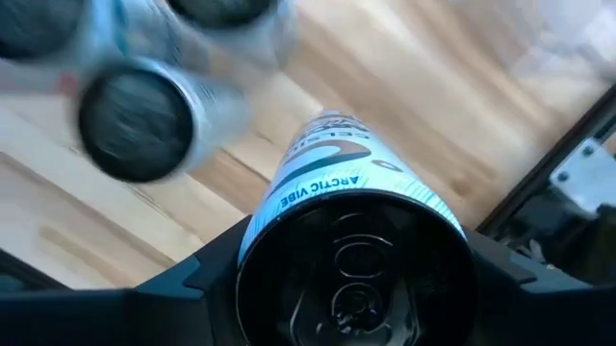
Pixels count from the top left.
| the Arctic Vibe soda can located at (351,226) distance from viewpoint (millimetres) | 69 |
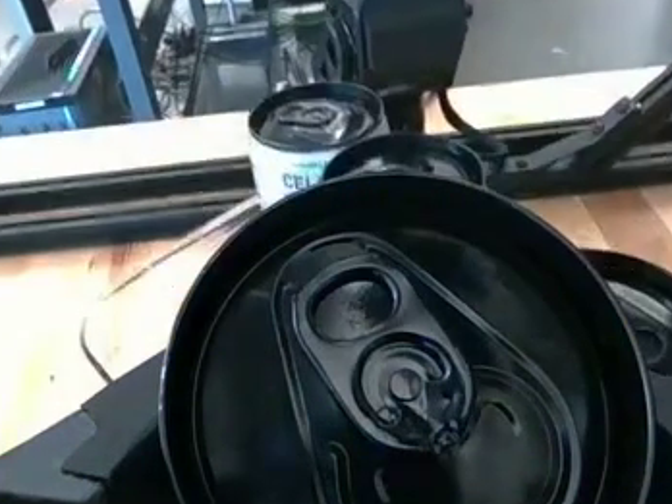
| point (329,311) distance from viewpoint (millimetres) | 79 |
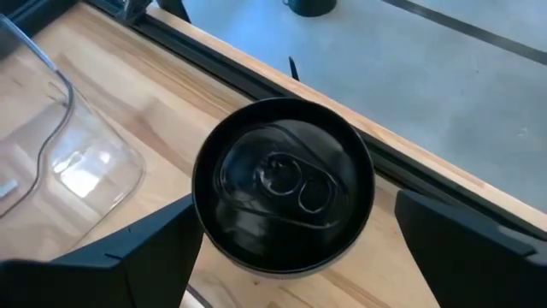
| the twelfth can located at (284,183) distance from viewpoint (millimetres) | 83 |
